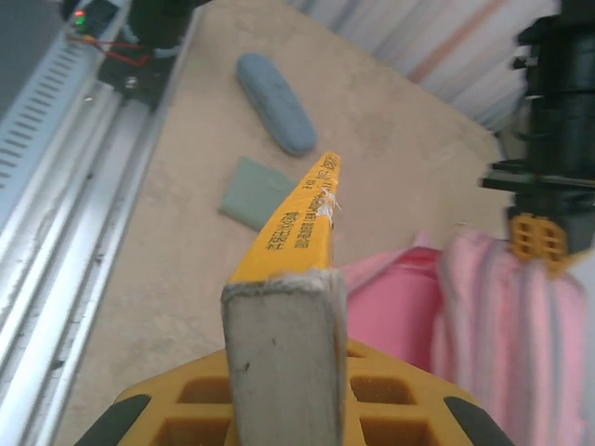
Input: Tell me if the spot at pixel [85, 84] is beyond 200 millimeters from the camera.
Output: Yes.
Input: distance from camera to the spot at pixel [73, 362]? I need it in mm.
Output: Approximately 291 millimeters.
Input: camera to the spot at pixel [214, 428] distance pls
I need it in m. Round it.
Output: Approximately 0.06 meters.
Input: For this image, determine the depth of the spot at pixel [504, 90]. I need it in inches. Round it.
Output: Approximately 30 inches.
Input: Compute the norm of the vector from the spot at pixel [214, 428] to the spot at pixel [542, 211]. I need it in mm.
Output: Approximately 294 millimeters.
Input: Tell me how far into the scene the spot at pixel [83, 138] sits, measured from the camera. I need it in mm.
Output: Approximately 368 millimeters.
